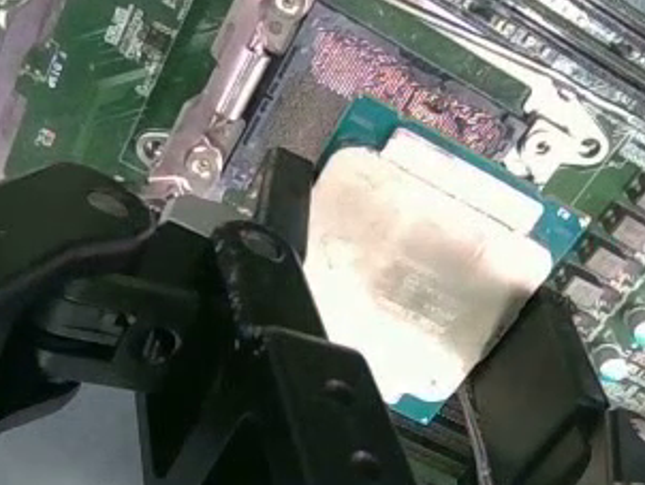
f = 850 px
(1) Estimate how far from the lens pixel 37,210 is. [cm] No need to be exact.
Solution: 10 cm.
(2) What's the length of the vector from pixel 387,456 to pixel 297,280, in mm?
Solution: 34 mm.
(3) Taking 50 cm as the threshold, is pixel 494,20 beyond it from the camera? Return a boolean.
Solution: False
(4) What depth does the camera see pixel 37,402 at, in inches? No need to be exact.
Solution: 4 in.
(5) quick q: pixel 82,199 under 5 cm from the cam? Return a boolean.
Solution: False
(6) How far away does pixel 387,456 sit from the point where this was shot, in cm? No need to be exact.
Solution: 8 cm.
